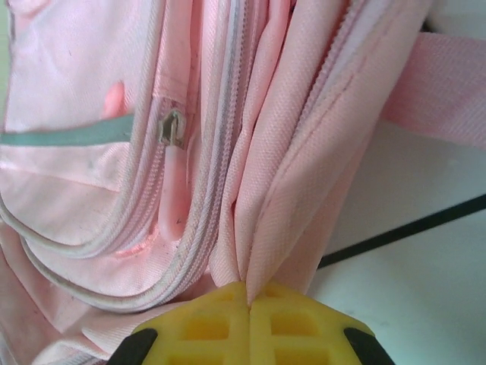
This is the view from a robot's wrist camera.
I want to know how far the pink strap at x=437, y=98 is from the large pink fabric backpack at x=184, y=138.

Around 3.5 inches

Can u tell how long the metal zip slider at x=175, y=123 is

Around 0.6 inches

